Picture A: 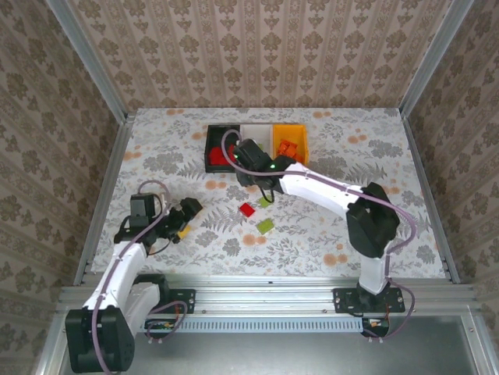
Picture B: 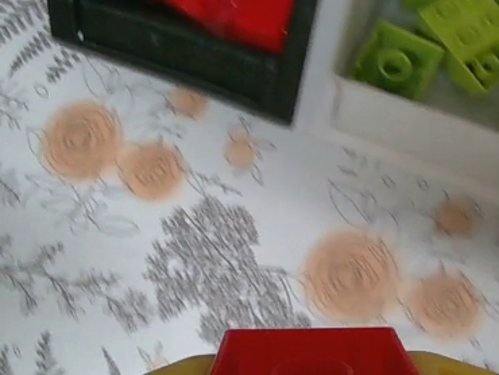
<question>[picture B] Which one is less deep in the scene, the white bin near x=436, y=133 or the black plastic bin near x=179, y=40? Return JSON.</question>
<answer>{"value": "white bin"}</answer>
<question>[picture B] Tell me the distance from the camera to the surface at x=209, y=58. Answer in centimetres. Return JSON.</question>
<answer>{"value_cm": 22.2}</answer>
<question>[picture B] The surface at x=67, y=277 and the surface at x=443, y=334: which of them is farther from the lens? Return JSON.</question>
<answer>{"value": "surface at x=67, y=277"}</answer>
